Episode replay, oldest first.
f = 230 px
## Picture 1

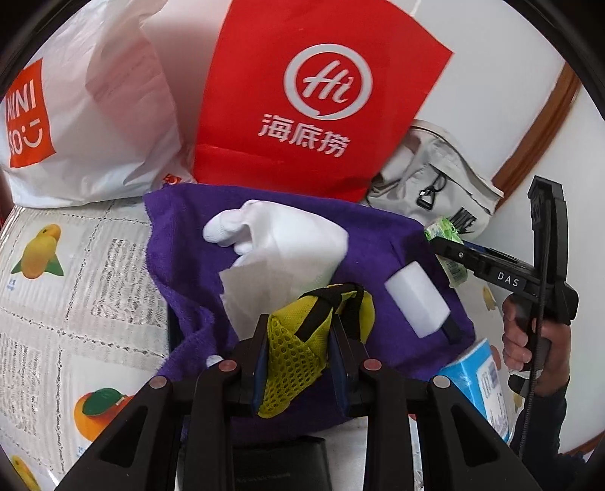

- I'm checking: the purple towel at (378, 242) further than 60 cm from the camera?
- no
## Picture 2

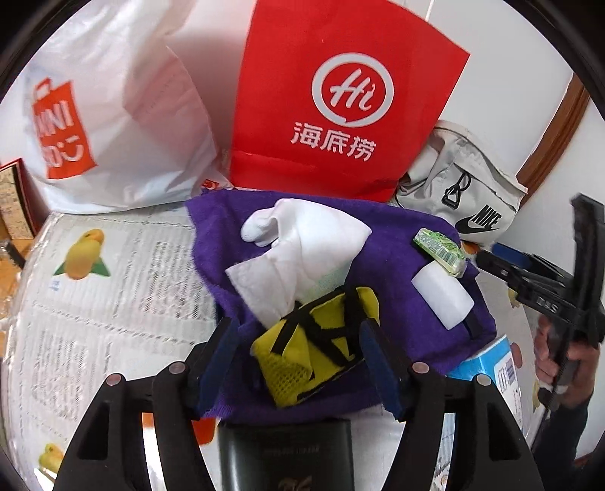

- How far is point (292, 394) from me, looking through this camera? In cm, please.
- approximately 13.6 cm
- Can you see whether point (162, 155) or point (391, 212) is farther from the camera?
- point (391, 212)
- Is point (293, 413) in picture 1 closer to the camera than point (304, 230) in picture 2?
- yes
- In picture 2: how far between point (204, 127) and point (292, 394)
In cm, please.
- approximately 26.1 cm
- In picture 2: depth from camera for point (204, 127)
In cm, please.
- approximately 20.5 cm
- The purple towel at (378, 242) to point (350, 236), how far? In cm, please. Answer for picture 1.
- approximately 5.0 cm
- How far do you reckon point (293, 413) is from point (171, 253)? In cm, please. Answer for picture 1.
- approximately 13.7 cm
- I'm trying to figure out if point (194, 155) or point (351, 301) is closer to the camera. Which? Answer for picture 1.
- point (351, 301)
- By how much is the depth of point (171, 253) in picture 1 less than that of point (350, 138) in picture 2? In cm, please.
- 8.0 cm
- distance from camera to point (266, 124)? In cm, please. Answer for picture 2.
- approximately 21.3 cm
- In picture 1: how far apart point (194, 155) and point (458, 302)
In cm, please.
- approximately 38.2 cm
